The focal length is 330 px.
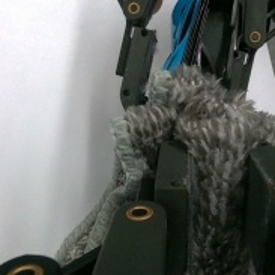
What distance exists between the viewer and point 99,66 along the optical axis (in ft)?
0.919

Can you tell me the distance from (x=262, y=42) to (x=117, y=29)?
0.183 meters

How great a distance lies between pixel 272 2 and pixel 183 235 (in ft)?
0.398

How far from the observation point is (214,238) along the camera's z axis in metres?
0.089

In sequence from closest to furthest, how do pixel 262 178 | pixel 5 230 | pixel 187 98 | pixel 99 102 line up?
pixel 262 178 → pixel 187 98 → pixel 5 230 → pixel 99 102

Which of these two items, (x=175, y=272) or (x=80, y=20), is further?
(x=80, y=20)

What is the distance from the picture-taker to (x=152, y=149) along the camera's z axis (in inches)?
3.82

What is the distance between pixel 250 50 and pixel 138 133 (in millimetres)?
80

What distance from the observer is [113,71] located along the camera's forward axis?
0.911 feet

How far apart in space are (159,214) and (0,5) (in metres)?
0.303

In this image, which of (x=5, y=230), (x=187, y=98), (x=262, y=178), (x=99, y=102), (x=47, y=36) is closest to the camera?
(x=262, y=178)

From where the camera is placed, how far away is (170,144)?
3.69 inches

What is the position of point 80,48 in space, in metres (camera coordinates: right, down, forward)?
(-0.047, -0.076, 0.289)

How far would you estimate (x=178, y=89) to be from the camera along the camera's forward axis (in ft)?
0.324

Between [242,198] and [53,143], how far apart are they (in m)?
0.183

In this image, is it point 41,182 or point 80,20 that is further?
point 80,20

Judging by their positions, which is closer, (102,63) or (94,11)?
(102,63)

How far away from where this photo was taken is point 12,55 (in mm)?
285

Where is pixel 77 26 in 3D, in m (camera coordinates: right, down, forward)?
(-0.052, -0.099, 0.301)

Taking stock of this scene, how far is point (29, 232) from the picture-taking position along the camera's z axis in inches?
8.58

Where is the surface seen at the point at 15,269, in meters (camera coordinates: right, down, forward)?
(-0.021, 0.024, 0.062)

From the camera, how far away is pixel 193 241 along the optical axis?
90 millimetres
